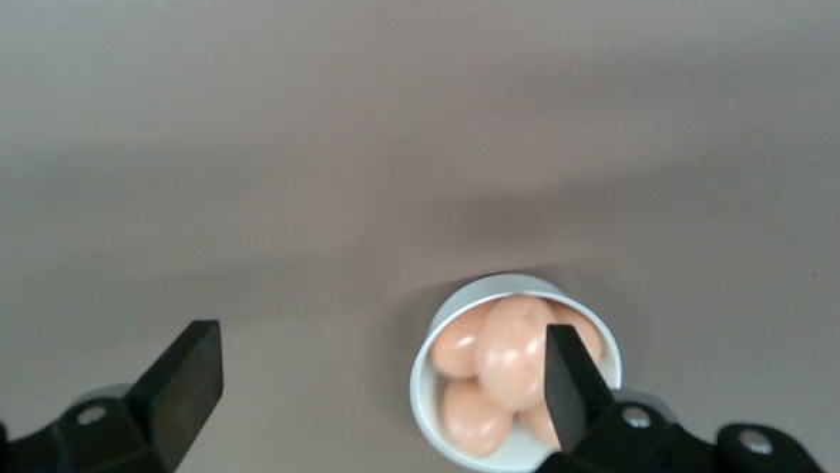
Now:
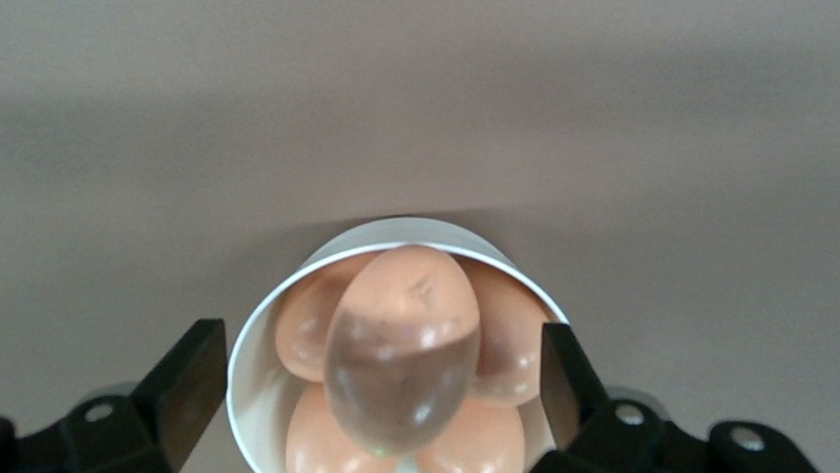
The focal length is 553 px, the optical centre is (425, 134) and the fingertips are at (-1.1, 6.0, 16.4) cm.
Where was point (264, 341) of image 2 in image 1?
[428, 355]
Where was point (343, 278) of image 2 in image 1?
[480, 316]
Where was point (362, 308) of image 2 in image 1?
[498, 331]
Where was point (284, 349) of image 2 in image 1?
[442, 359]
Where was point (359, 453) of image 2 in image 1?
[492, 420]
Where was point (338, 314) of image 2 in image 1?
[483, 336]
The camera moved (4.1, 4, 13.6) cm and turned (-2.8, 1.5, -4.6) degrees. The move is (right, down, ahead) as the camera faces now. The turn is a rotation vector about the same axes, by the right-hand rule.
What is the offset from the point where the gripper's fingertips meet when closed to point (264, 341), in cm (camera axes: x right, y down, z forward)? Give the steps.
Same point in image 1: (428, 355)
Lens distortion: small
Without the rotation = (428, 355) rotated by (2.8, -1.5, 4.6) degrees = (397, 323)
Disparity in x = 397 - 264 = 133 px
Pixels from centre = 397 - 425 = -28 px
Depth = (focal length * move right - pixels from centre * move ahead) / disparity = (553 * 4.1 - (-28) * 13.6) / 133 = (2267.3 - (-380.8)) / 133 = 2648.1 / 133 = 19.9 cm
Right of the camera = (x - centre x) * depth / focal length = (264 - 425) * 19.9 / 553 = -5.8 cm
Down from the camera = (y - centre y) * depth / focal length = (341 - 134) * 19.9 / 553 = 7.4 cm
Offset = (right, down, depth) - fingertips = (-5.8, 7.4, 19.9) - (-1.1, 6.0, 16.4) = (-4.7, 1.4, 3.5) cm
Would the fingertips close on that exact spot? no
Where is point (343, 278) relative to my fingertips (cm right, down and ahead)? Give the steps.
Same point in image 1: (480, 316)
Lens distortion: small
Without the rotation = (480, 316) rotated by (2.8, -1.5, 4.6) degrees = (451, 289)
Disparity in x = 451 - 343 = 108 px
Pixels from centre = 451 - 425 = 26 px
Depth = (focal length * move right - pixels from centre * move ahead) / disparity = (553 * 4.1 - 26 * 13.6) / 108 = (2267.3 - 353.6) / 108 = 1913.7 / 108 = 17.7 cm
Right of the camera = (x - centre x) * depth / focal length = (343 - 425) * 17.7 / 553 = -2.6 cm
Down from the camera = (y - centre y) * depth / focal length = (278 - 134) * 17.7 / 553 = 4.6 cm
Offset = (right, down, depth) - fingertips = (-2.6, 4.6, 17.7) - (-1.1, 6.0, 16.4) = (-1.5, -1.4, 1.3) cm
Would the fingertips close on that exact spot? no
